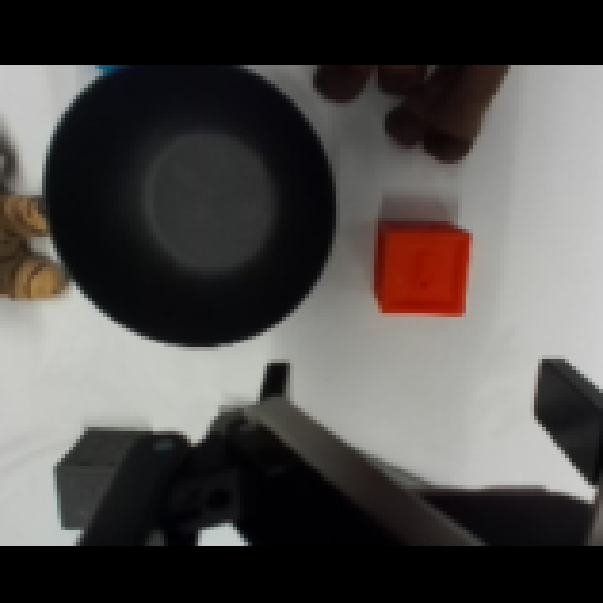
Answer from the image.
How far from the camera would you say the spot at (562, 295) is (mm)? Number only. 347
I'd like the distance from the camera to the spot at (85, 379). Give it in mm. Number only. 381
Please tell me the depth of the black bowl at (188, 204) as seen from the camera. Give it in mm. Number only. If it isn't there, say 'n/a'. 340
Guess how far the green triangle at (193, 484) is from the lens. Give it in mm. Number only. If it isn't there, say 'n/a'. n/a
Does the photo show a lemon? No
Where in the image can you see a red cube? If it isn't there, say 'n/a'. (421, 269)
